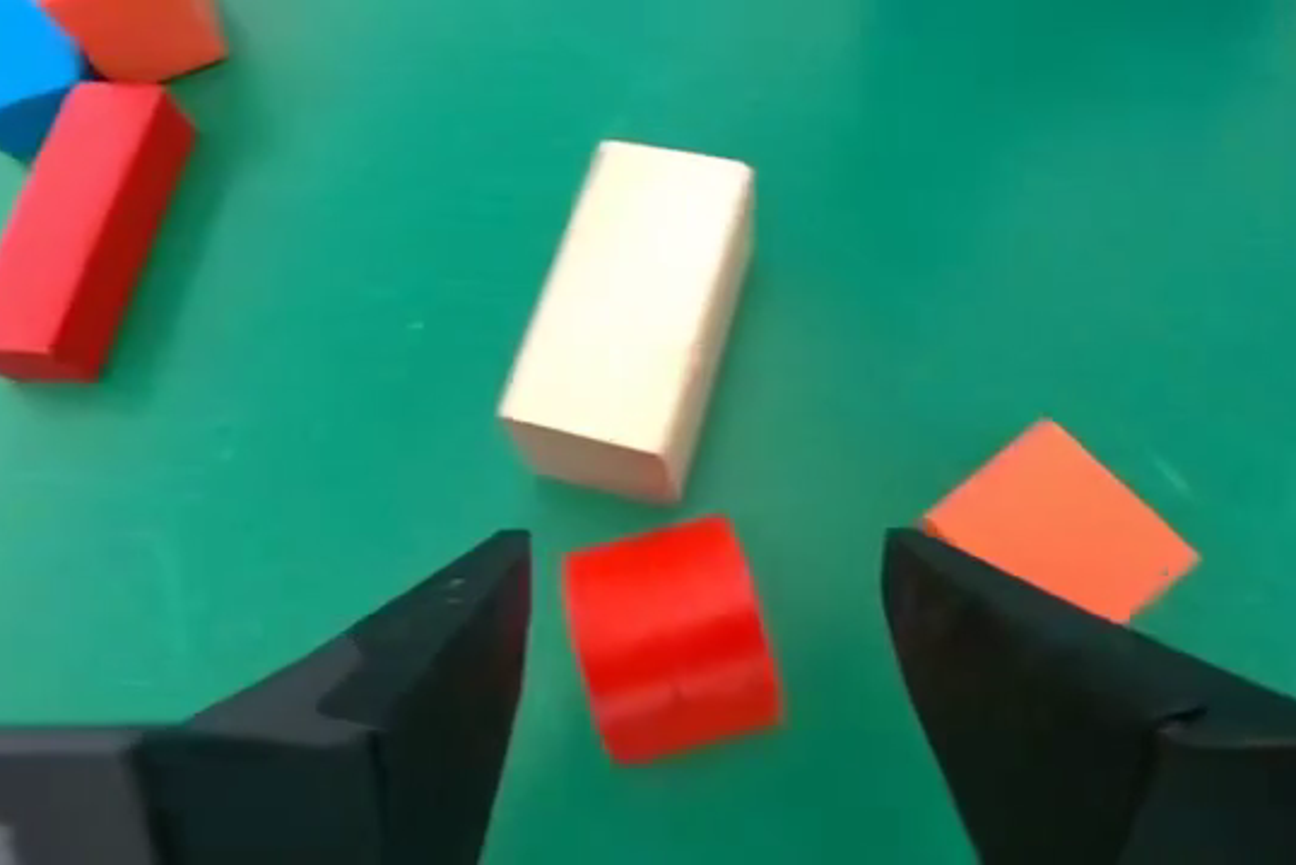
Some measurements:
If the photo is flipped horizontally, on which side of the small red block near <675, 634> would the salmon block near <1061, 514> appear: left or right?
Left

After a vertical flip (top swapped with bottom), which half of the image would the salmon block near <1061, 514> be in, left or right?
Right

